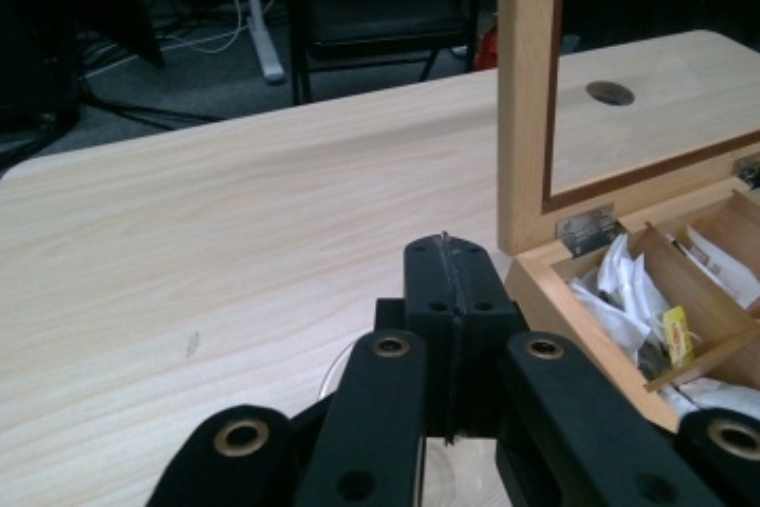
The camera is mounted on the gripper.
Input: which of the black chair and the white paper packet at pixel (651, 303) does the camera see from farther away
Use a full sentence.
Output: Checking the black chair against the white paper packet at pixel (651, 303), the farther from the camera turns out to be the black chair.
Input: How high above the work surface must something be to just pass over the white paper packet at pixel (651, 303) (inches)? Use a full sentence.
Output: Measured up from the work surface, the highest point of the white paper packet at pixel (651, 303) is at 3.0 inches.
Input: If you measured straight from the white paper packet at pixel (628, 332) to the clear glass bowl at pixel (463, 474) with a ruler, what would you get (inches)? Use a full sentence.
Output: A straight line from the white paper packet at pixel (628, 332) to the clear glass bowl at pixel (463, 474) would be 4.2 inches long.
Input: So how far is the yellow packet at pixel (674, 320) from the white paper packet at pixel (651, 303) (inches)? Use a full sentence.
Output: The segment joining the yellow packet at pixel (674, 320) and the white paper packet at pixel (651, 303) has a length of 0.5 inches.
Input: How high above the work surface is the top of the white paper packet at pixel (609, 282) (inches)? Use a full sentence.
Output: Measured up from the work surface, the highest point of the white paper packet at pixel (609, 282) is at 3.0 inches.
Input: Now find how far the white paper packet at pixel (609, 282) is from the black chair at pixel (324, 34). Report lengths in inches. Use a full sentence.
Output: The distance from the black chair at pixel (324, 34) to the white paper packet at pixel (609, 282) is 39.2 inches.
